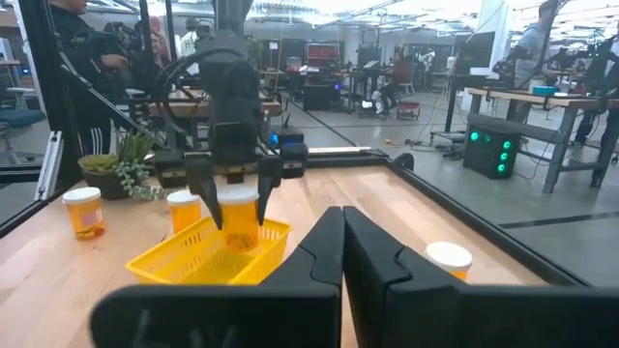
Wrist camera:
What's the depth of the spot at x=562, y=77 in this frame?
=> 3.21m.
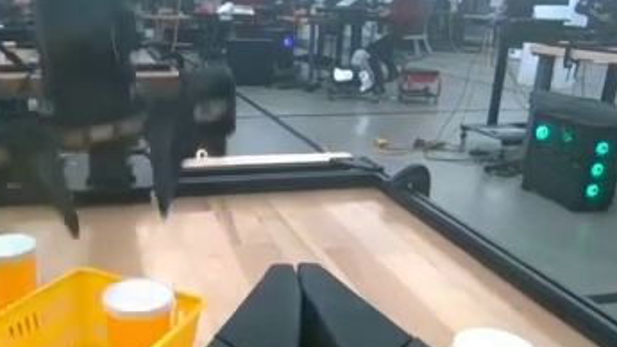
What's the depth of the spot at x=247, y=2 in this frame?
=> 4.81m.
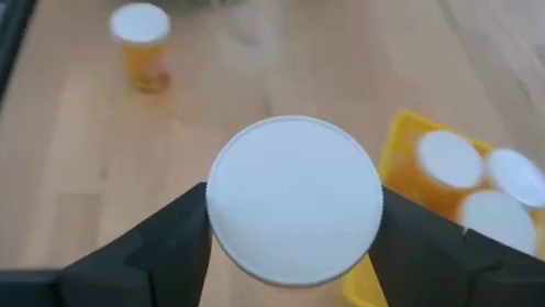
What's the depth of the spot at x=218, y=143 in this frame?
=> 0.30m.
